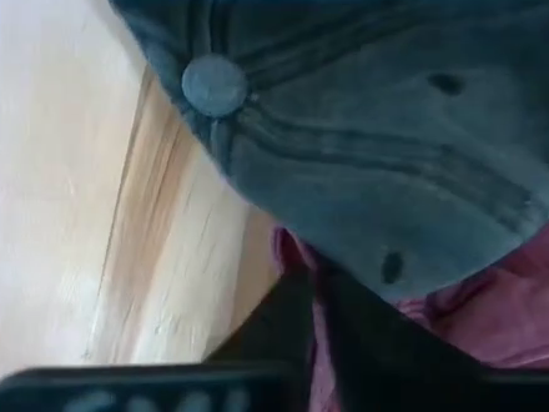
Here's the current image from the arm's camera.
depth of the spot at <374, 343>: 7 cm.
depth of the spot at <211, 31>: 11 cm.
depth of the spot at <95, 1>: 11 cm.
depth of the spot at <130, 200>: 13 cm.
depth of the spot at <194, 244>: 15 cm.
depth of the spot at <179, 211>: 14 cm.
